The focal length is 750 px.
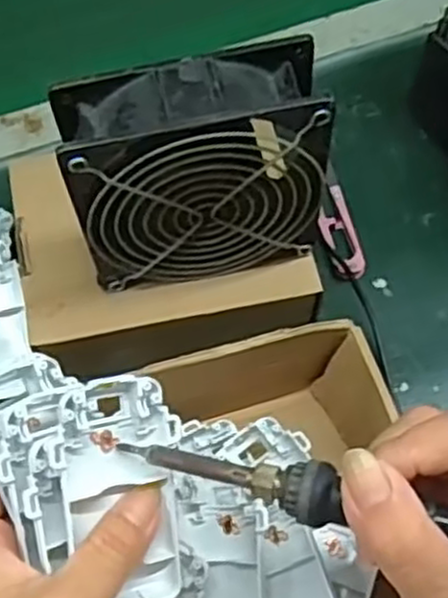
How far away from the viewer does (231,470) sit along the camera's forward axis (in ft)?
0.897

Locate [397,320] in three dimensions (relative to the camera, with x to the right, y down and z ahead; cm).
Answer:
(10.6, 1.4, 46.9)

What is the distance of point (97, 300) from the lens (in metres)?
0.412

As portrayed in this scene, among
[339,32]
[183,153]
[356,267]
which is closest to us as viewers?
[183,153]

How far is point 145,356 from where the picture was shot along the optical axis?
1.377ft

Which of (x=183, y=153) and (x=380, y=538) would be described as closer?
(x=380, y=538)

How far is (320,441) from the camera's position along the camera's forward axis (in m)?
0.433

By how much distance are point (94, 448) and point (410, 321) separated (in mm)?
246

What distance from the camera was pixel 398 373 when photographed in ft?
1.476

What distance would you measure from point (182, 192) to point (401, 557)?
19.2 centimetres

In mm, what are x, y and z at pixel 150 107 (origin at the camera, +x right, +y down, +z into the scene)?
(-32, -81, 327)

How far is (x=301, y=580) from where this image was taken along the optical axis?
14.03 inches

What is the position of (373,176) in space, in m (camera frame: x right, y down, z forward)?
(0.100, -0.082, 0.521)

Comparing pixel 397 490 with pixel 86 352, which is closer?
pixel 397 490

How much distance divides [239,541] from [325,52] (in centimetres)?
37.7

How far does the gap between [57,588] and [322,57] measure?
0.440m

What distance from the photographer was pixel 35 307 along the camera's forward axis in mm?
408

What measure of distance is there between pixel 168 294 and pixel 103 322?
4.0cm

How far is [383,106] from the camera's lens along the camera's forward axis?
0.552 m

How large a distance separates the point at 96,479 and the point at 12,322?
0.604 feet

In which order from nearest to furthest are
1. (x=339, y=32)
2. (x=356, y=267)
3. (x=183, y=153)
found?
(x=183, y=153) → (x=356, y=267) → (x=339, y=32)

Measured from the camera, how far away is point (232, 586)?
13.94 inches

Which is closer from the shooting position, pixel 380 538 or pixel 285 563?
pixel 380 538
